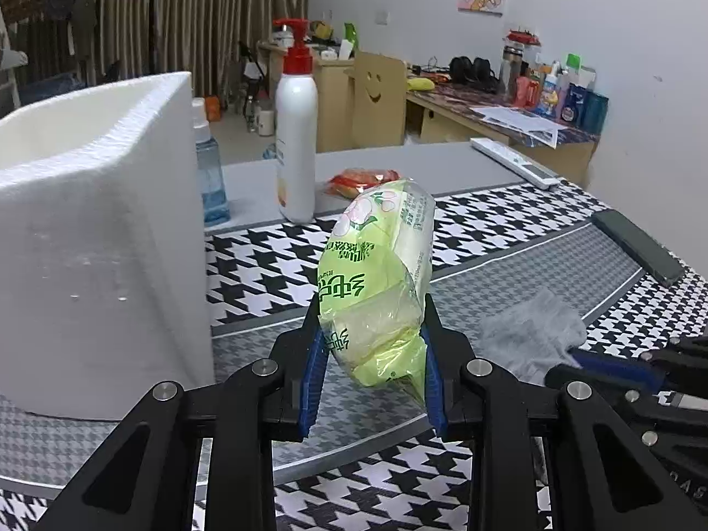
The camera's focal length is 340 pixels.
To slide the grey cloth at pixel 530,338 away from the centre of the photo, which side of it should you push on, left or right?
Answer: left
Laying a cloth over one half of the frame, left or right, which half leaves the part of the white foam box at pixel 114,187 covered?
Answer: left
